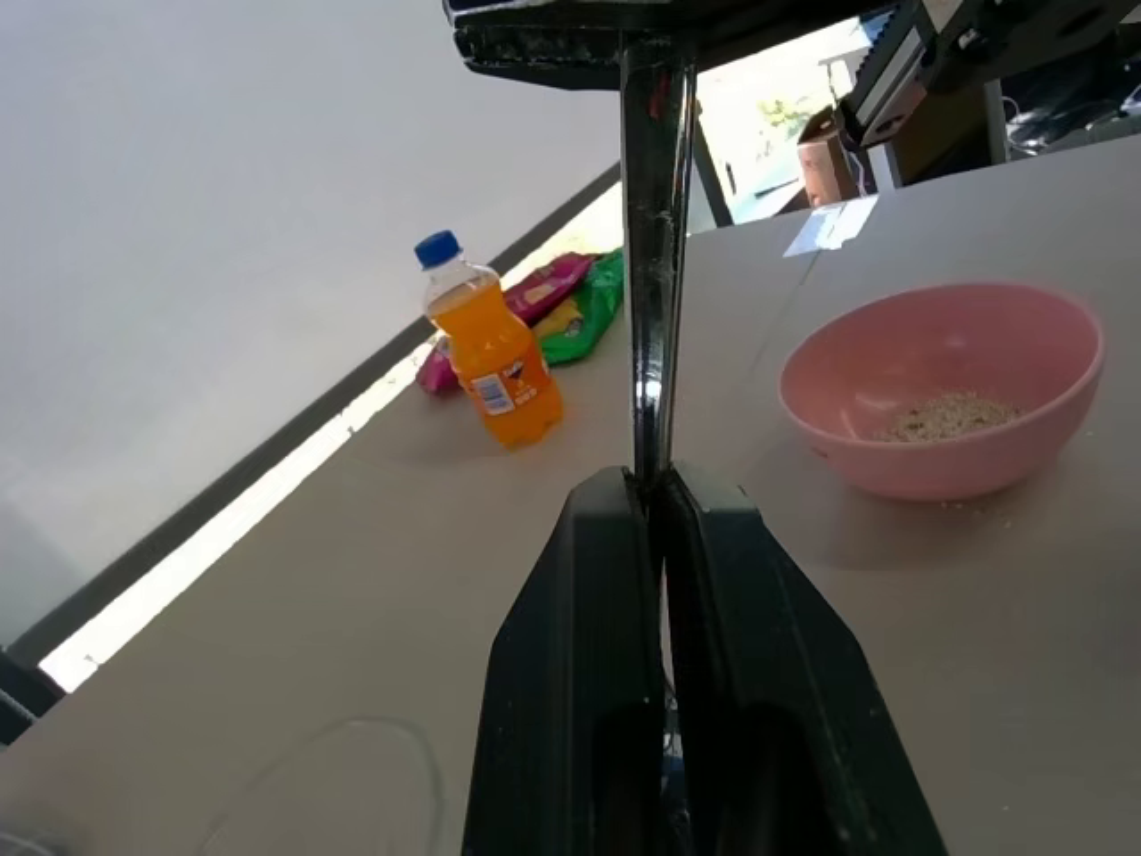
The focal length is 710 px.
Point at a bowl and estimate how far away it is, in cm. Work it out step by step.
Location: (1026, 350)
Edges: (779, 392), (1095, 392)
Size in pixels = 1095 - 779 = 316 px
True size ~ 13.1 cm
Distance from the camera = focal length * true size / size in pixels = 710 * 13.1 / 316 = 29.4 cm
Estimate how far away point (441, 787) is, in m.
0.302
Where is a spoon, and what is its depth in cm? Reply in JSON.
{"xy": [653, 266], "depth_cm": 9.1}
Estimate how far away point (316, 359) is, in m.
0.890
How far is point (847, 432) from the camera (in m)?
0.357
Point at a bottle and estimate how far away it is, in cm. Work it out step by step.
Location: (487, 346)
Edges: (435, 235), (538, 441)
Size in pixels = sqrt((538 - 435)**2 + (441 - 235)**2) = 230 px
True size ~ 16.4 cm
Distance from the camera = focal length * true size / size in pixels = 710 * 16.4 / 230 = 50.6 cm
